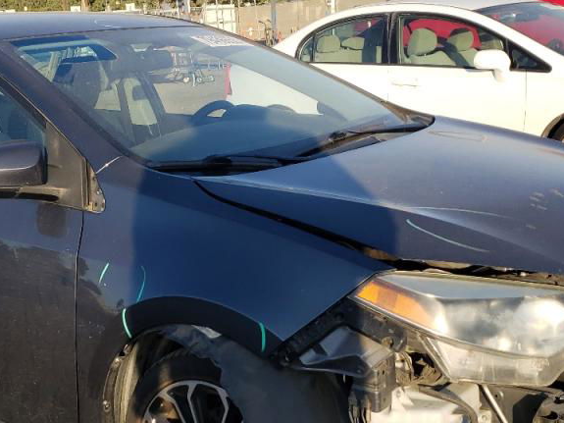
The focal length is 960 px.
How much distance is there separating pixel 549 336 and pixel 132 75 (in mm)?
1836

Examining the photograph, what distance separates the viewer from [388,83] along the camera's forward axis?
334 inches

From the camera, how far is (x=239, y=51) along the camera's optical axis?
4.26 meters

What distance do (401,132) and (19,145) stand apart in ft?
5.09

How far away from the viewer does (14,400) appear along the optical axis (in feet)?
10.6

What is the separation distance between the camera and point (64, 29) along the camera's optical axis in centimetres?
380

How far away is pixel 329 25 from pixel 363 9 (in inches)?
13.1

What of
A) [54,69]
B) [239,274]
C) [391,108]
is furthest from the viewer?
[391,108]

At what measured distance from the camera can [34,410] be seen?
3.18 m

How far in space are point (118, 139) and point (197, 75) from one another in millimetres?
807

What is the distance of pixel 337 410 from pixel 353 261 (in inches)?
16.2

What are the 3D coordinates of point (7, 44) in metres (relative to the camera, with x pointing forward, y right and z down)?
(3.48, -1.01, -0.61)

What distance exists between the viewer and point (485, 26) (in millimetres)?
8306

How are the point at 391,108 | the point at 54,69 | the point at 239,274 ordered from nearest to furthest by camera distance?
1. the point at 239,274
2. the point at 54,69
3. the point at 391,108

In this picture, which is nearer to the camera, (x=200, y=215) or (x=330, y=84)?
(x=200, y=215)

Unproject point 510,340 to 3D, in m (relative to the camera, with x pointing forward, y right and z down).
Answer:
(2.51, 0.58, 0.33)

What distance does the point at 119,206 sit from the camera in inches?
116

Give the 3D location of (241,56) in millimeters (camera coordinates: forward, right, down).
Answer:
(4217, -180, -667)

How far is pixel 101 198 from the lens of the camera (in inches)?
118

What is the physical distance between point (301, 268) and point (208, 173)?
574mm

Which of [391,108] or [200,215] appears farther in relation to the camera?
[391,108]

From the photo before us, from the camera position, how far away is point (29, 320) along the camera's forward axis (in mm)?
3106

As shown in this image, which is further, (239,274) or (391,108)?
(391,108)
